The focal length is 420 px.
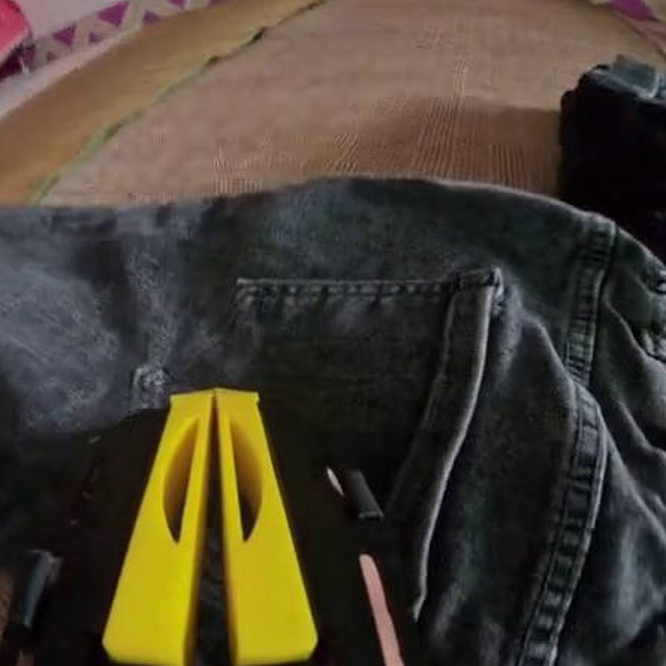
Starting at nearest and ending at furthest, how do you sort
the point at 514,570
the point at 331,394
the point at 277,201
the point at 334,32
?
the point at 514,570, the point at 331,394, the point at 277,201, the point at 334,32

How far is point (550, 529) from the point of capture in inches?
7.77

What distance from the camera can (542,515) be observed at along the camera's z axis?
0.664ft

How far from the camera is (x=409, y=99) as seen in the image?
63.6 centimetres

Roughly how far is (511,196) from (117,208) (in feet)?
1.467

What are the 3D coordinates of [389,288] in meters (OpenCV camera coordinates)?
(0.043, -0.033, 0.321)

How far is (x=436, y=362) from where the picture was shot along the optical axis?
10.99 inches

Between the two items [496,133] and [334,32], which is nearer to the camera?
[496,133]

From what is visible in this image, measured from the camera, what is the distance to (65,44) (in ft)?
7.771

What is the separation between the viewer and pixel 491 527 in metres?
0.208

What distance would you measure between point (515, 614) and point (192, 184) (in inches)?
21.26

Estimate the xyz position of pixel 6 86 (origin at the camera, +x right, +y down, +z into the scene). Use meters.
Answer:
(-2.250, -2.010, 2.264)

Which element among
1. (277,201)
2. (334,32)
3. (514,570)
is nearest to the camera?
(514,570)

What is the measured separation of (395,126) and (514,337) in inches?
16.21

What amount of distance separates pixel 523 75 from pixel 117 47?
79.04 inches

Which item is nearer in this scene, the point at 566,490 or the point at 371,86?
the point at 566,490

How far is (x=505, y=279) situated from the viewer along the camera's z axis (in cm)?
30.7

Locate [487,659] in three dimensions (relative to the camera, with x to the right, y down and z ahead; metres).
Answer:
(0.087, 0.150, 0.165)

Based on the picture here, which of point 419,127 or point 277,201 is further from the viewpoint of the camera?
point 419,127

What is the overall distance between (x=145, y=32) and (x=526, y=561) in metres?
2.656

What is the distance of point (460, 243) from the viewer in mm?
342

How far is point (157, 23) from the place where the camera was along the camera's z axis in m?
2.052

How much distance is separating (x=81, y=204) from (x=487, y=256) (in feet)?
1.760
